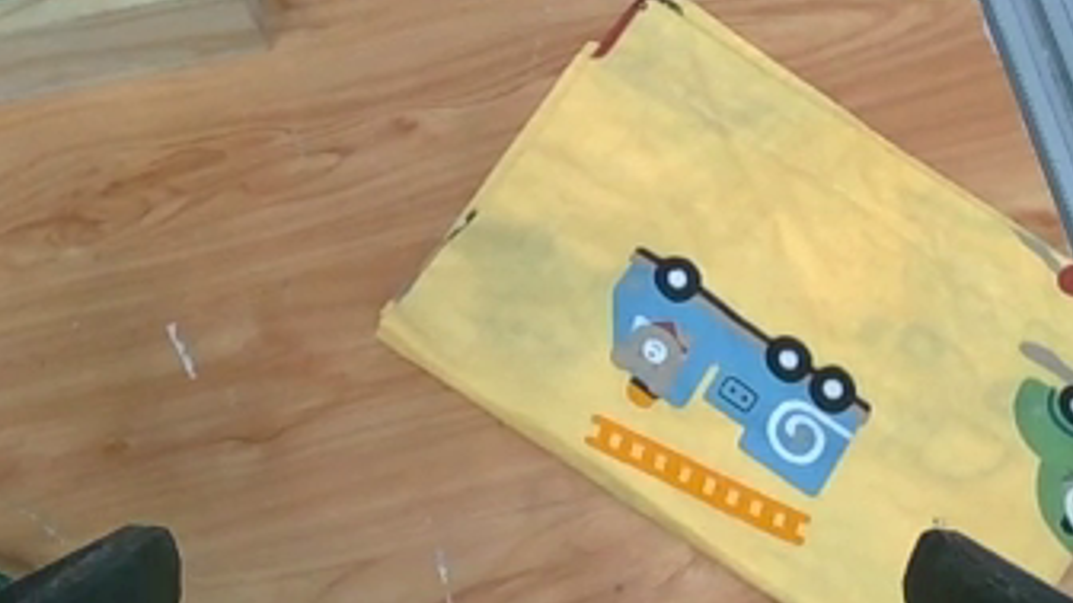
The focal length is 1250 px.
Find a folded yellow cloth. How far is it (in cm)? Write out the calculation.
Position in the image: (809, 333)
Edges: (669, 528), (912, 157)
Span in the image = √((912 − 669)² + (528 − 157)²) = 443 px
Real span ≈ 19.1 cm
Depth = focal length × real span / span in the image = 1250 × 19.1 / 443 = 53.9 cm
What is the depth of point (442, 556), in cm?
50.1
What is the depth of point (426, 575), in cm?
50.0
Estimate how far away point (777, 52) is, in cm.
54.9
